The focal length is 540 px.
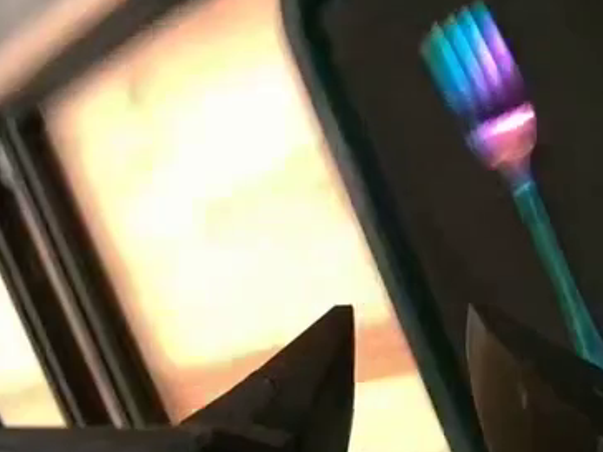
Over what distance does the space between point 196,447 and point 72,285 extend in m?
0.367

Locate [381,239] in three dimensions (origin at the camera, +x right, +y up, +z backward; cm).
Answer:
(3.9, -0.6, -25.3)

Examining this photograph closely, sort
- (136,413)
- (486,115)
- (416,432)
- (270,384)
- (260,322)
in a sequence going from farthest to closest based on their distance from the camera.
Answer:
1. (136,413)
2. (260,322)
3. (416,432)
4. (486,115)
5. (270,384)

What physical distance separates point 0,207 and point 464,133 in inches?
12.53

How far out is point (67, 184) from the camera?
0.381 m

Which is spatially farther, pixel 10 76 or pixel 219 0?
pixel 10 76

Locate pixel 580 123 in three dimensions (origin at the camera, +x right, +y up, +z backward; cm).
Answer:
(11.7, 4.3, -21.2)

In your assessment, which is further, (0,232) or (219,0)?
(0,232)

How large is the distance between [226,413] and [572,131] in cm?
20.3

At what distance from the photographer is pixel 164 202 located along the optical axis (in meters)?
0.343

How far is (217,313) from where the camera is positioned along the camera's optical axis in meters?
0.338

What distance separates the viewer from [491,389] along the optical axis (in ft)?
0.286

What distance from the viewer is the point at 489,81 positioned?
0.740 ft

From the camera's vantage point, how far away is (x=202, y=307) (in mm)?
343

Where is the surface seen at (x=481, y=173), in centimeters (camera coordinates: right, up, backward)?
(8.2, 2.4, -23.6)

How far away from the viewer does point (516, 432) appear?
0.255 ft

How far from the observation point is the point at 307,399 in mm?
67

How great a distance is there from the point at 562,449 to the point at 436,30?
208mm

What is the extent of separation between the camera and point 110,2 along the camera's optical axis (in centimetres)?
31.3

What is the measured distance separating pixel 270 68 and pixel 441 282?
143 millimetres

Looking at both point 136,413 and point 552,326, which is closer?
point 552,326

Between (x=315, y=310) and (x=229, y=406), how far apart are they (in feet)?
0.782

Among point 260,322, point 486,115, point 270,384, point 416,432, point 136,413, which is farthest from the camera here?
point 136,413
